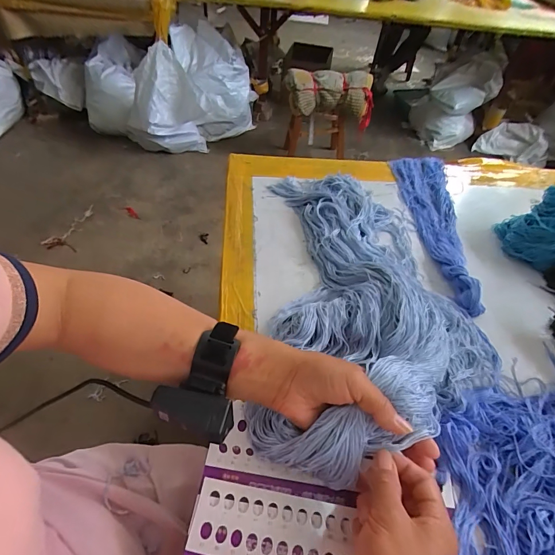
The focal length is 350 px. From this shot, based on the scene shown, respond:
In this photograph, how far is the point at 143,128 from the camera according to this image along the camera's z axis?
174.9 centimetres

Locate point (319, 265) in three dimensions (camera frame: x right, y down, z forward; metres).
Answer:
(0.064, -0.019, 0.525)

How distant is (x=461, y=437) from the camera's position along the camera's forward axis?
350mm

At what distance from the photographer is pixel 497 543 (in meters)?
0.308

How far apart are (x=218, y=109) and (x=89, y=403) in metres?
1.628

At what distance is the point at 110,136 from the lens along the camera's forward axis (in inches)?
81.00

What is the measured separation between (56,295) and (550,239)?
2.219 feet

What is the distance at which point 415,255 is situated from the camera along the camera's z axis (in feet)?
1.855

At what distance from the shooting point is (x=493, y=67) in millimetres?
2060

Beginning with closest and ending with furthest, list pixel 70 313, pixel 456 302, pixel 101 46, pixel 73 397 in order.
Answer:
1. pixel 70 313
2. pixel 456 302
3. pixel 73 397
4. pixel 101 46

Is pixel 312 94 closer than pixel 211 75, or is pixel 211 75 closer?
pixel 312 94

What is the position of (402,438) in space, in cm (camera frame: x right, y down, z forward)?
(11.1, 14.3, 30.7)

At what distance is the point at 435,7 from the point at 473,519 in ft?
8.442

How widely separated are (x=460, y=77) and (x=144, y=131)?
1.948m

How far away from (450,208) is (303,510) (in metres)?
0.567

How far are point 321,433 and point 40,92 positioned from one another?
2.544 m

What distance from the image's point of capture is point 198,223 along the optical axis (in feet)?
5.168

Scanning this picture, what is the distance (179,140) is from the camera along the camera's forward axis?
184.4cm

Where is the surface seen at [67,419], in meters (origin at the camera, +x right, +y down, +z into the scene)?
(-0.601, 0.409, 0.991)

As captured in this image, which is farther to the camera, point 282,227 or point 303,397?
point 282,227

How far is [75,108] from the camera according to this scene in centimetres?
202.7

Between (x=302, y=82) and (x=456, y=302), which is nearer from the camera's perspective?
(x=456, y=302)

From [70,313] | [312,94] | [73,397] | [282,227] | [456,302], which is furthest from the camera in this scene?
[312,94]
